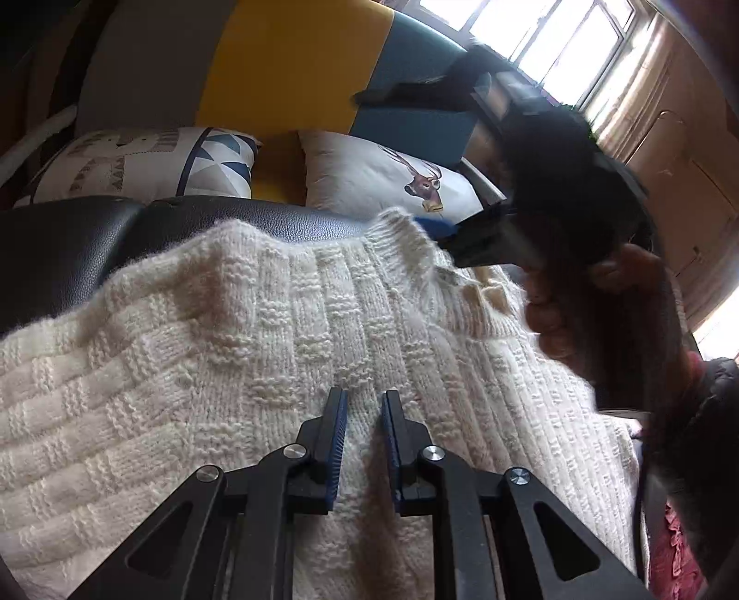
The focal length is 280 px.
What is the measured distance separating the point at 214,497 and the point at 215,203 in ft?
0.66

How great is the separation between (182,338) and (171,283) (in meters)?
0.03

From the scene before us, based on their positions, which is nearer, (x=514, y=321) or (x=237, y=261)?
(x=237, y=261)

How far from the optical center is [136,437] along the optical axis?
0.07 metres

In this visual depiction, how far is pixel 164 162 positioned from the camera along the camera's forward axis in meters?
0.32

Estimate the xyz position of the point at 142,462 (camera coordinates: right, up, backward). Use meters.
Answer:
(-0.076, -0.047, -0.067)

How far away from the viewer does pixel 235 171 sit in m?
0.41

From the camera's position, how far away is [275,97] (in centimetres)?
47.4

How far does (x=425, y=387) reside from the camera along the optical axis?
0.473 ft

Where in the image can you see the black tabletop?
[69, 248]

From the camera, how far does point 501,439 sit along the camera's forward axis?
14.7cm

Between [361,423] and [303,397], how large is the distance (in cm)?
2.8

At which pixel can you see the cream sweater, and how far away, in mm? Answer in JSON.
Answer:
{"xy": [278, 369], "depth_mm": 112}

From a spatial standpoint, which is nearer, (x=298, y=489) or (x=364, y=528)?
(x=298, y=489)

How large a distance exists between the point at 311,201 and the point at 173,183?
261 mm

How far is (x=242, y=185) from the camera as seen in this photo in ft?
1.35

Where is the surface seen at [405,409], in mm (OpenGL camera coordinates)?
(20, -41, -132)

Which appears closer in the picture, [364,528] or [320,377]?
[364,528]

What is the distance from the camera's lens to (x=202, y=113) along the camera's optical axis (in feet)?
1.43
